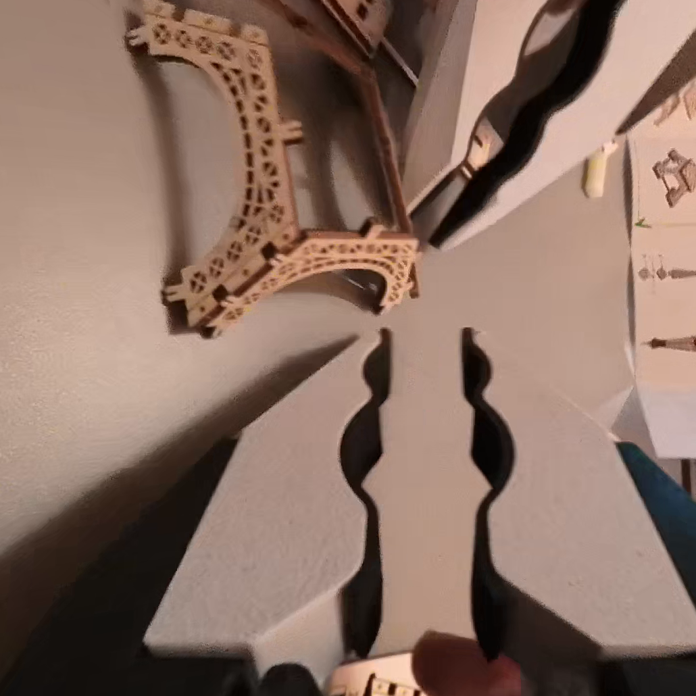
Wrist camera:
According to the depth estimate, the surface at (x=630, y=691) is 5.3 cm from the camera.
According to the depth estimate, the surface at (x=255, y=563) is 7.3 cm from the camera.
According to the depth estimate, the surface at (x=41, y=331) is 10.8 cm from the camera.
